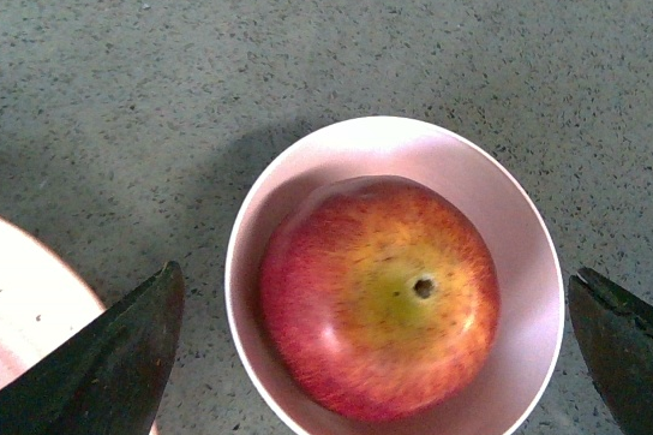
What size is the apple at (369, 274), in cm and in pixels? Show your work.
True span ≈ 7.6 cm
Endpoints: (325, 186), (434, 404)
Span in pixels = sqrt((434 - 325)^2 + (404 - 186)^2) = 244 px
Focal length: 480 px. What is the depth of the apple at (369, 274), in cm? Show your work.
Distance from the camera = focal length * true span / span in pixels = 480 * 7.6 / 244 = 15.0 cm
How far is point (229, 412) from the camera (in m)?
0.18
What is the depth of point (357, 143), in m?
0.20
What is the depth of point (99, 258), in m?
0.19
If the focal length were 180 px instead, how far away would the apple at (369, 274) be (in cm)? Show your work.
Distance from the camera = focal length * true span / span in pixels = 180 * 7.6 / 244 = 5.6 cm
